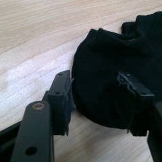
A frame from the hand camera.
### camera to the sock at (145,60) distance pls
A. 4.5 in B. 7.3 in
A

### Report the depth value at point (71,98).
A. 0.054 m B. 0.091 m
B

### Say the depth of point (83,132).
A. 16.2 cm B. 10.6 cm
B

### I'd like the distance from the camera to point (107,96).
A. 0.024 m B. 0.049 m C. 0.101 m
C

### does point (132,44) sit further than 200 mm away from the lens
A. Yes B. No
B

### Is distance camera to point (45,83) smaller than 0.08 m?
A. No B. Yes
A

